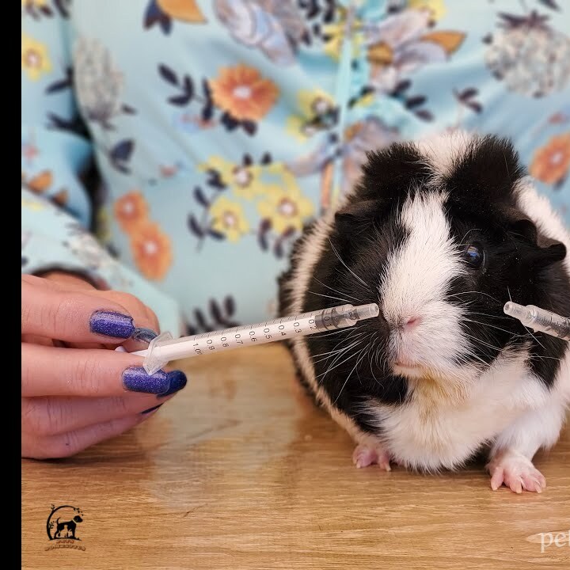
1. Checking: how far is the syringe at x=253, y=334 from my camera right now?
around 336 millimeters
